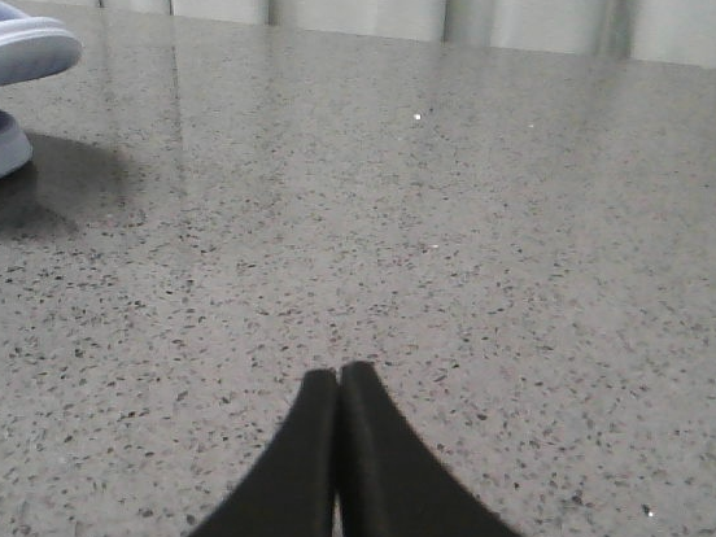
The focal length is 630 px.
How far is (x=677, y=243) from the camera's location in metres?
0.295

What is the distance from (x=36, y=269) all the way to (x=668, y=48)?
550 millimetres

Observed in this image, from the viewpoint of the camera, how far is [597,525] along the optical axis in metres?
0.168

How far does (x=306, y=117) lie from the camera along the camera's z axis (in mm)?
403

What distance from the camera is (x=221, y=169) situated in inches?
13.01

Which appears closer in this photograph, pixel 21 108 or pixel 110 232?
pixel 110 232

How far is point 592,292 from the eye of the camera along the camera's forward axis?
0.844 ft

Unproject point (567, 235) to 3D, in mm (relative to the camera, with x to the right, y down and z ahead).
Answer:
(96, -15, 295)

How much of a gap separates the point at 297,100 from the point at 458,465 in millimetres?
308

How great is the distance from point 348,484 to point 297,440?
0.011 meters

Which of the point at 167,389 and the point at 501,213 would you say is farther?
the point at 501,213

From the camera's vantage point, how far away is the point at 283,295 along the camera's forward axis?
242 millimetres

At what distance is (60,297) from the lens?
0.760 feet

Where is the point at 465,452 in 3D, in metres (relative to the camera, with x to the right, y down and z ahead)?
(0.030, 0.052, 0.185)

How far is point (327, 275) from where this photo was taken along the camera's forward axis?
0.254 m

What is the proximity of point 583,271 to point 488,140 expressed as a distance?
14.3 cm

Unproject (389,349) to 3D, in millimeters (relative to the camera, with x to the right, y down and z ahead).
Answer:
(11, 28, 219)

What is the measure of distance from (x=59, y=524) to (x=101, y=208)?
0.163 meters

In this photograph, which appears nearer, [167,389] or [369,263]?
[167,389]

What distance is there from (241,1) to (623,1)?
346 mm

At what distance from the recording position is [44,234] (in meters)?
0.266

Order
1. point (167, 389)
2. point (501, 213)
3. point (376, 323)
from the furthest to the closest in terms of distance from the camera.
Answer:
point (501, 213) > point (376, 323) > point (167, 389)

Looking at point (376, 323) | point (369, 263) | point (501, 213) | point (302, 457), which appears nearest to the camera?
point (302, 457)
